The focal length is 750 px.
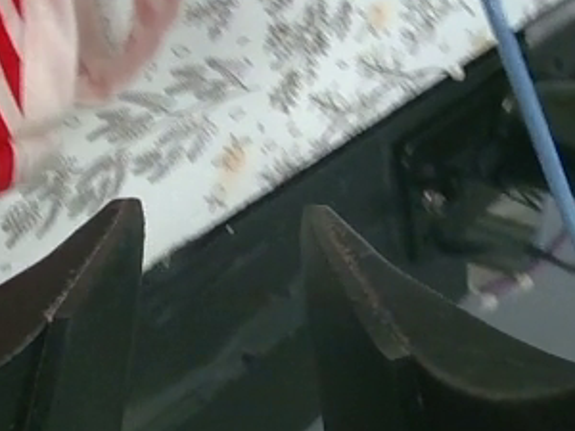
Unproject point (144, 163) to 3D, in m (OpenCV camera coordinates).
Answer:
(-0.049, -0.018, 0.256)

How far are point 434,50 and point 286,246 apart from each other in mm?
124

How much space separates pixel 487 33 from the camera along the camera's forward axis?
394 millimetres

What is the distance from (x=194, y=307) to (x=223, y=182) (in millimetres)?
49

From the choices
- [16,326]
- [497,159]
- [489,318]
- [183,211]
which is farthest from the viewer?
[489,318]

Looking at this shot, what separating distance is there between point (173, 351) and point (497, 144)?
8.47 inches

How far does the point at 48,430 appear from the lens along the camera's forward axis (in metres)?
0.077

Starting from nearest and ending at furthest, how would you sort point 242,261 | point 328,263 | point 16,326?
point 16,326 < point 328,263 < point 242,261

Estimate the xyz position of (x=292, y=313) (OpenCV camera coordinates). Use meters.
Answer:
(0.002, 0.042, 0.333)

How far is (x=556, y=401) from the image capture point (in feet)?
0.143

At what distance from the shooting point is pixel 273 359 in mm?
331

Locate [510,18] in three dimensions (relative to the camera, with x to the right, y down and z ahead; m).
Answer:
(0.121, -0.107, 0.409)

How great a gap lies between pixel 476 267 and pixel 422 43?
0.144 metres

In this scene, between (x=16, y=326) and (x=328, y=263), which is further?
(x=328, y=263)

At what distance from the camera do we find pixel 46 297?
94 mm

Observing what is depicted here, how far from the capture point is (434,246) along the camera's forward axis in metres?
0.399

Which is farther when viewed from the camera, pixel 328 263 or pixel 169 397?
pixel 169 397

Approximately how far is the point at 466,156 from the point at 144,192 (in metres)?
0.198

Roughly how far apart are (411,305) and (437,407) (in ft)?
0.125

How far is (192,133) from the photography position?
26.8cm

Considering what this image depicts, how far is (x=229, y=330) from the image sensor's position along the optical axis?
1.008 feet

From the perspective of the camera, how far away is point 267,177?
301 millimetres
